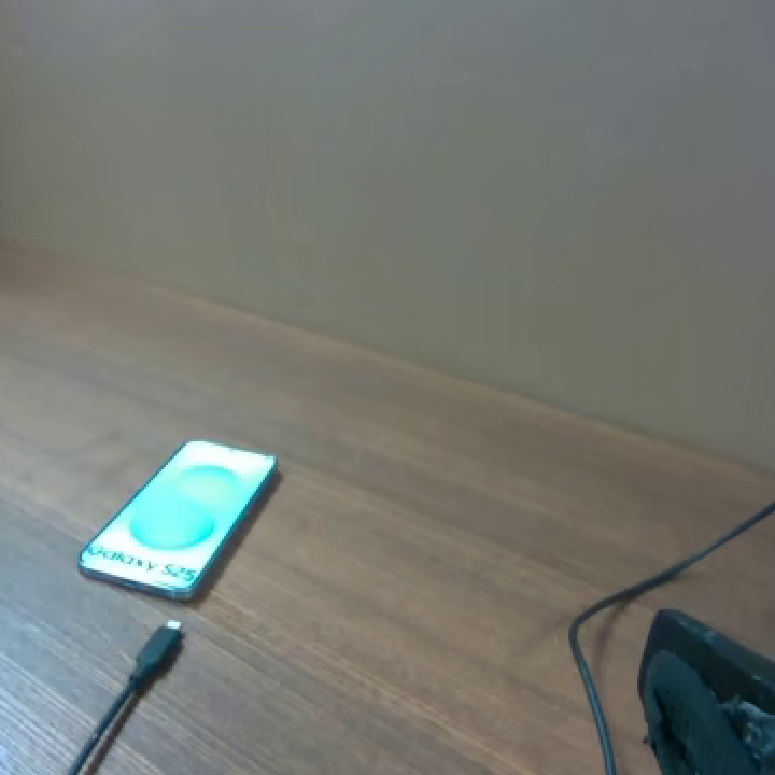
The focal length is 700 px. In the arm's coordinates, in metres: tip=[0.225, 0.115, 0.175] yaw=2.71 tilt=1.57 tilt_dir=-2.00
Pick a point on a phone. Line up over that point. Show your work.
Phone: pixel (158, 545)
Where the gripper would land: below the picture
Gap right in the picture: about -0.067 m
Gap up in the picture: about 0.240 m
Picture right, in the arm's axes = (cos(yaw), sin(yaw)) = (cos(2.71), sin(2.71)) = (-0.908, 0.418)
Picture up, in the arm's axes = (-sin(yaw), cos(yaw)) = (-0.418, -0.908)
Move = gap right * picture right + gap up * picture up = -0.067 * (-0.908, 0.418) + 0.240 * (-0.418, -0.908) = (-0.039, -0.246) m
New position = tip + move = (0.225, 0.115) + (-0.039, -0.246) = (0.186, -0.131) m
Distance to move = sqrt((-0.039)^2 + (-0.246)^2) = 0.249 m
Lined up to begin with (within 0.02 m)? 0.249 >= 0.02, so no
